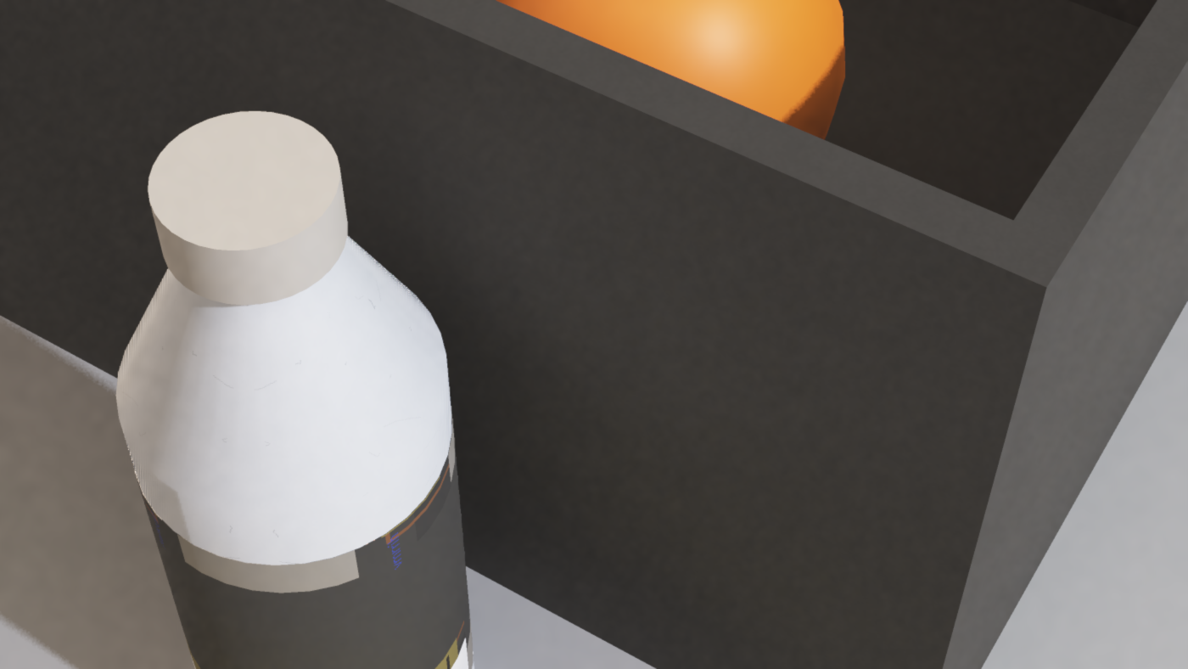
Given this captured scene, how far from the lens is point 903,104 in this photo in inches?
21.92

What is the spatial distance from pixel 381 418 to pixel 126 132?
4.36 inches

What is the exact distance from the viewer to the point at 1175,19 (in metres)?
0.333

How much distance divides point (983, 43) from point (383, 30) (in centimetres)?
27.5

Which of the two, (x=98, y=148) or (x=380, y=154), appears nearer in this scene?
(x=380, y=154)

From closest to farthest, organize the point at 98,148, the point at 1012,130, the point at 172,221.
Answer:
the point at 172,221 < the point at 98,148 < the point at 1012,130

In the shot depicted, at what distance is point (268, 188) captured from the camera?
31.5cm

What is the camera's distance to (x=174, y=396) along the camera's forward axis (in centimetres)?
33.4

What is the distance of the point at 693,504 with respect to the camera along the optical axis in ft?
1.287

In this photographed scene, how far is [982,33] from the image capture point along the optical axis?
22.62 inches

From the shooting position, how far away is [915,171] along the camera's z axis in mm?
541

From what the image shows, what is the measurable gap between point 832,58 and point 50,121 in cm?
16.5

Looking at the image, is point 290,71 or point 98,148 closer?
point 290,71

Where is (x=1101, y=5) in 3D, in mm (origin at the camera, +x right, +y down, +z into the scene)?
(146, -94, 578)

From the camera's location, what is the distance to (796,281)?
327 millimetres

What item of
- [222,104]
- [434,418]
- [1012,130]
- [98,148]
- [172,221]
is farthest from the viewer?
[1012,130]

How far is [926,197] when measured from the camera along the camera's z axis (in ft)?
1.009

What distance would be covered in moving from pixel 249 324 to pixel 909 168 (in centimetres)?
26.3

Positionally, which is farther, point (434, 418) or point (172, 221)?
point (434, 418)

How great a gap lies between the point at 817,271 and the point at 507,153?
6.0 cm

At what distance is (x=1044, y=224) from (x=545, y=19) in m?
0.122

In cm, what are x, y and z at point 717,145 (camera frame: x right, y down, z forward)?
(1.9, -3.0, 31.5)

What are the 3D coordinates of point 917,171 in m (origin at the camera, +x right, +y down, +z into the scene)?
(0.087, -0.044, 0.541)
